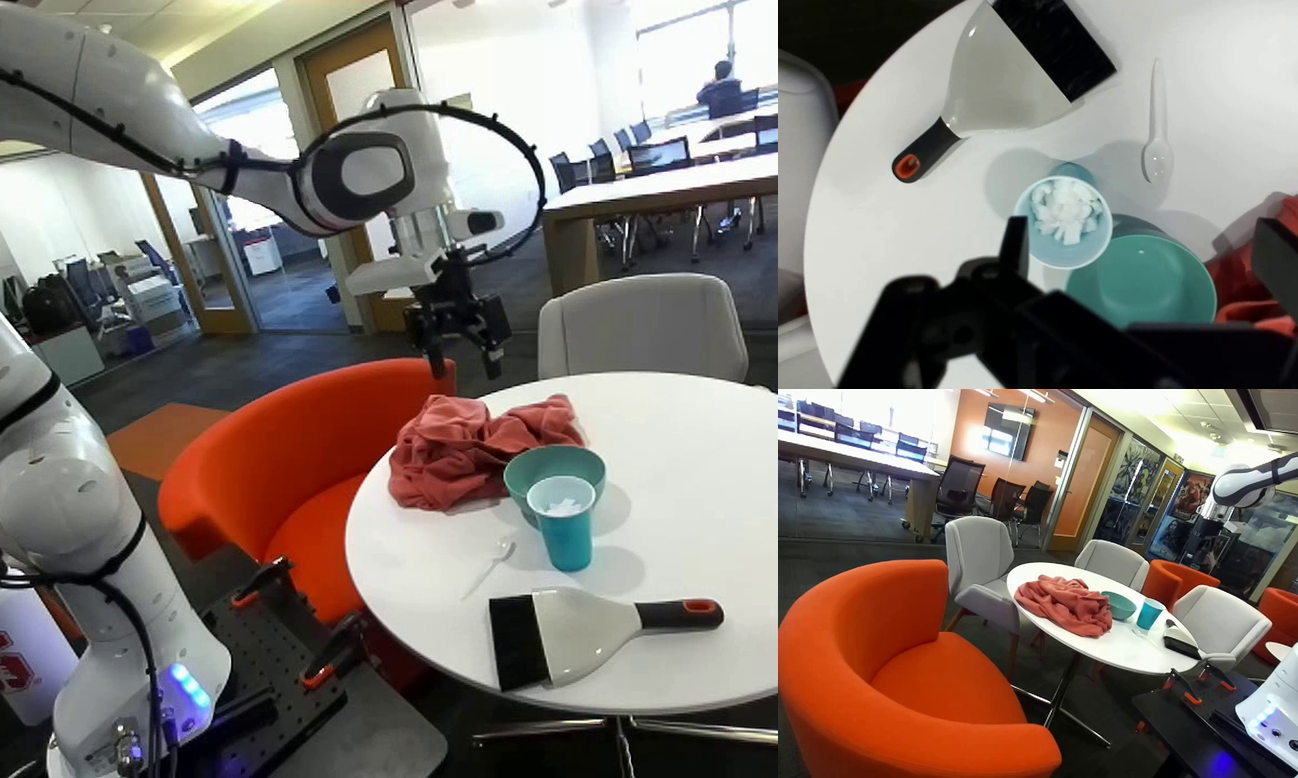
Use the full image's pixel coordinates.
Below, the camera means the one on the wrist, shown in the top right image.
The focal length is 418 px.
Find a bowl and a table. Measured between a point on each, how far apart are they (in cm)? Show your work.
Bowl: pixel (1149, 281), depth: about 53.8 cm
Table: pixel (1263, 122), depth: about 47.3 cm
Gap in the image plane: about 22.7 cm
Depth gap = 53.8 - 47.3 = 6.5 cm
Total distance = sqrt(gap in the image plane^2 + depth gap^2) = sqrt(22.7^2 + 6.5^2) = 23.6 cm
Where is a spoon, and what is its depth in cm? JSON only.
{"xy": [1158, 122], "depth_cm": 48.4}
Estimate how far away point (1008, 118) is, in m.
0.469
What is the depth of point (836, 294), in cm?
59.0
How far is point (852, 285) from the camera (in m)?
0.583
